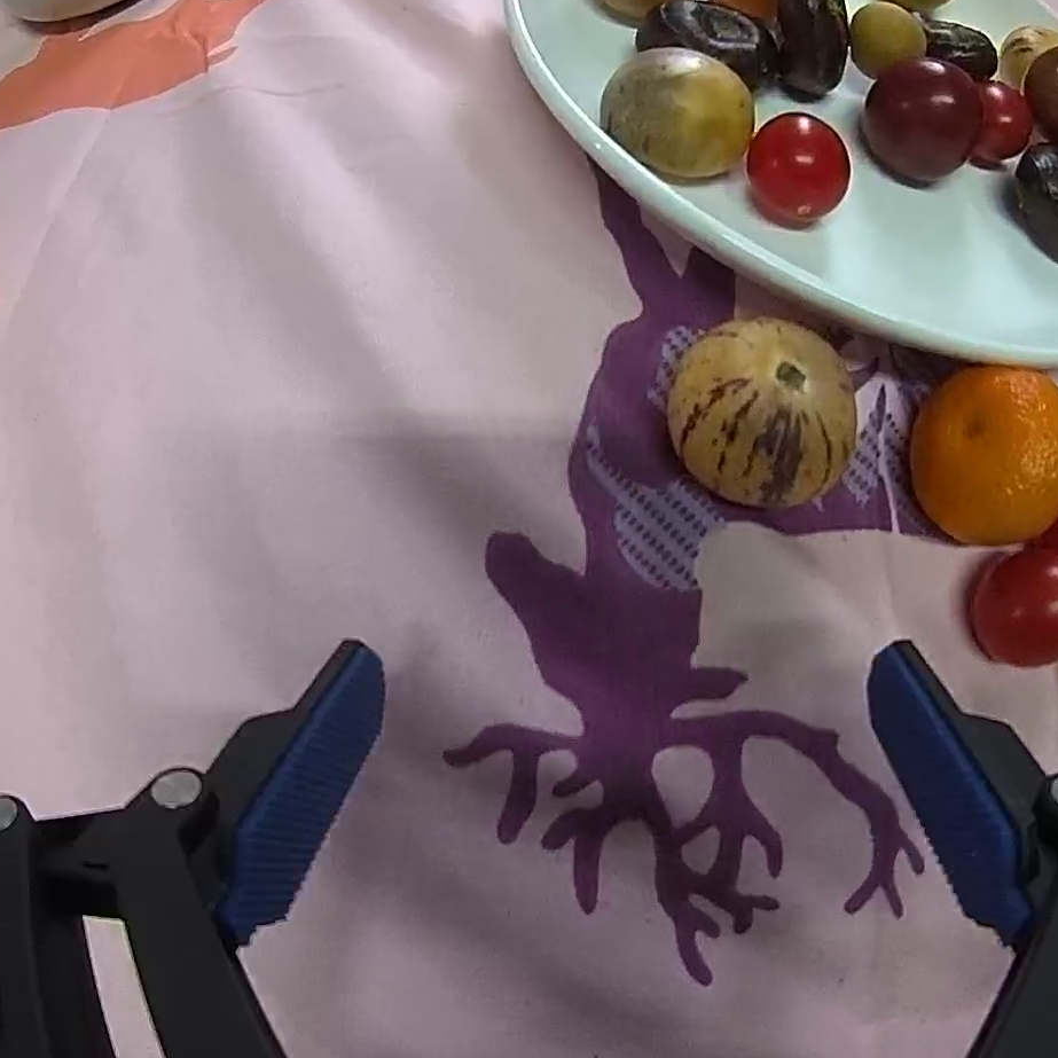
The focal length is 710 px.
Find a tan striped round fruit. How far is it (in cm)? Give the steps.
Location: (760, 398)
Opposite edges: (762, 318), (762, 507)
Span in pixels = 507 - 318 = 189 px
True span ≈ 4.0 cm
Distance = focal length * true span / span in pixels = 710 * 4.0 / 189 = 15.0 cm
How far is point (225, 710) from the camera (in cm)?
12.9
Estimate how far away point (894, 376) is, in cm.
18.1
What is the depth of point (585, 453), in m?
0.160
